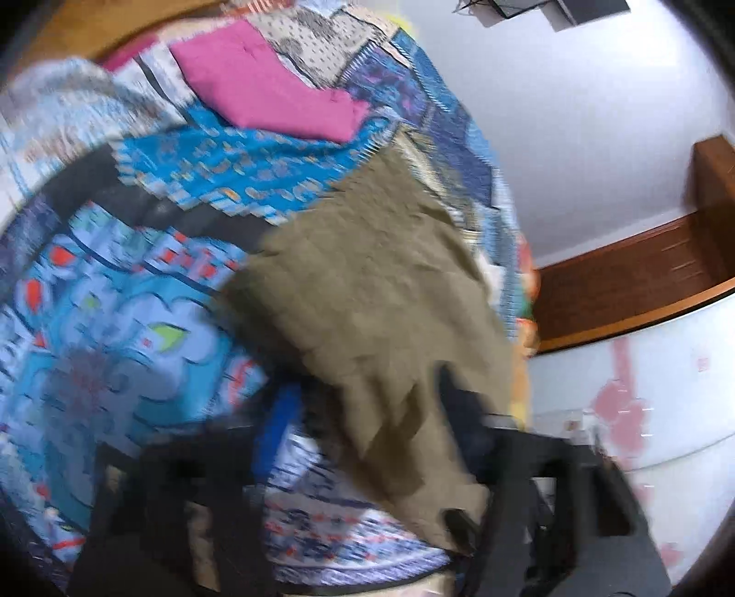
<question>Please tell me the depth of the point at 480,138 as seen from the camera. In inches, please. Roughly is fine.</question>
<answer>24 inches</answer>
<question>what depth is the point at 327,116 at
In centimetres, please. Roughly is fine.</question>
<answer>27 centimetres</answer>
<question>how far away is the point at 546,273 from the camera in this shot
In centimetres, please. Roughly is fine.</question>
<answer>210 centimetres</answer>
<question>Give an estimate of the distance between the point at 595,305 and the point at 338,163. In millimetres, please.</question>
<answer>2232 millimetres</answer>
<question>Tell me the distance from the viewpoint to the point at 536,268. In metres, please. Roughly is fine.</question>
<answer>2.22 metres</answer>
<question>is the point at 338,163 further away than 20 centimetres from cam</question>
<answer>Yes</answer>
